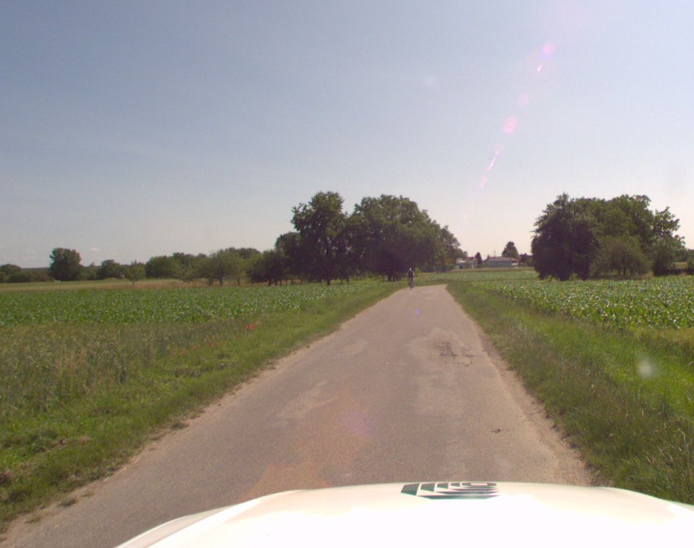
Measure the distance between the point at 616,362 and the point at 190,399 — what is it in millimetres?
5155

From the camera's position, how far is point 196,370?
9325 mm

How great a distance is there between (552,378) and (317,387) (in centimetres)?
299

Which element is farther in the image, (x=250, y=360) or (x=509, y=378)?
(x=250, y=360)

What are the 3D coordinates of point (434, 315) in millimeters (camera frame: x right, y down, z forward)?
(2838, 1276, 18016)

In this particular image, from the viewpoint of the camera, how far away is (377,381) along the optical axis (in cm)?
780

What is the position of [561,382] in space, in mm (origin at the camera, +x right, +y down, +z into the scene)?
(2461, 1222, 6347)

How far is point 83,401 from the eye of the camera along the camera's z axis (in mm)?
7629

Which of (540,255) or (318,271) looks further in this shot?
(318,271)

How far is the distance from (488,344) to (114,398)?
648 cm

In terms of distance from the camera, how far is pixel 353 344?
12.0 metres

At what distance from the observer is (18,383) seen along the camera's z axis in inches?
308

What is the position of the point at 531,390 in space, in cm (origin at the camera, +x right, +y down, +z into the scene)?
(219, 135, 661)

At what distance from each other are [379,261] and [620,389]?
73.3 meters

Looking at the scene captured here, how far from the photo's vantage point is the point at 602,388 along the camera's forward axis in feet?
18.0

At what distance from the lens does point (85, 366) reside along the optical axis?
9394 millimetres

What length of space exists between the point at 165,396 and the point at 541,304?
52.8 ft

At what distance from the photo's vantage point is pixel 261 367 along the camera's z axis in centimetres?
963

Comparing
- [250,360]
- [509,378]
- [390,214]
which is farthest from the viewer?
[390,214]

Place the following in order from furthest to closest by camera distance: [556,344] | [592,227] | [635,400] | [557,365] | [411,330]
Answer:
[592,227] > [411,330] > [556,344] > [557,365] > [635,400]

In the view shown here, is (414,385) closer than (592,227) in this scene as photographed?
Yes

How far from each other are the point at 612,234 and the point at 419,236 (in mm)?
24326

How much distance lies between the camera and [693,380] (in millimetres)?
6326
